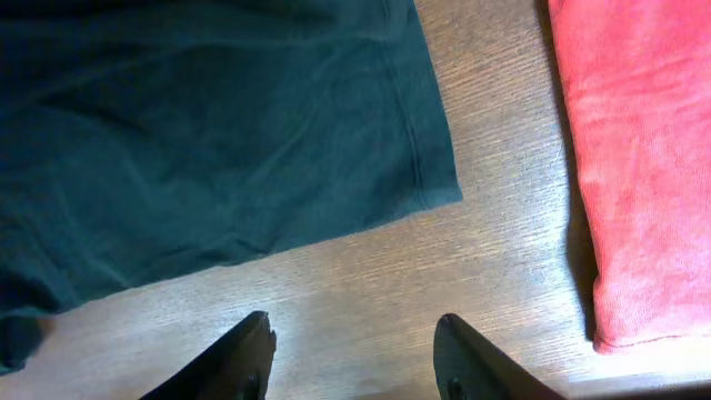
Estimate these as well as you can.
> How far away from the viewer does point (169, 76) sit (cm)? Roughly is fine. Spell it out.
twenty-three centimetres
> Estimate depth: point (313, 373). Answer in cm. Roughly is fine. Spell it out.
thirty centimetres
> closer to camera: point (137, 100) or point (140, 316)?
point (137, 100)
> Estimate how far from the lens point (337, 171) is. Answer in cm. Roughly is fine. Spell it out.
twenty-three centimetres
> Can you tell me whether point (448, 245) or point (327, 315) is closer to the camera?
point (448, 245)
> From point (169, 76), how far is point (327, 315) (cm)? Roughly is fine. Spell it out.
twenty centimetres
